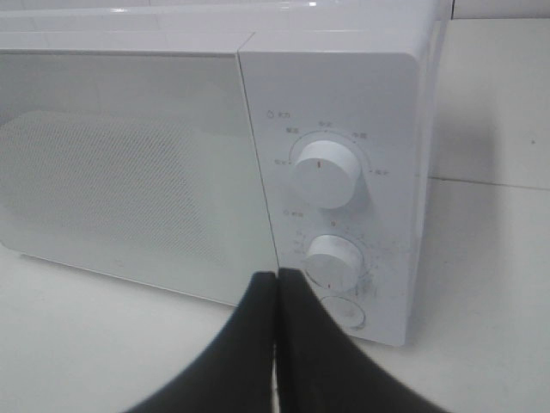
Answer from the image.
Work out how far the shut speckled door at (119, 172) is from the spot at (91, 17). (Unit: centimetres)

11.6 cm.

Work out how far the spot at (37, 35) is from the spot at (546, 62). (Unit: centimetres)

75.4 cm.

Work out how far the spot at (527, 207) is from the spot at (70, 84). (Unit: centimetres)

45.2 cm.

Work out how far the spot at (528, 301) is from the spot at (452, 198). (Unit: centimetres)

14.7 cm.

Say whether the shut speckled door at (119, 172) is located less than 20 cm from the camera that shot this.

No.

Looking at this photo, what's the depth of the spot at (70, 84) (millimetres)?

290 mm.

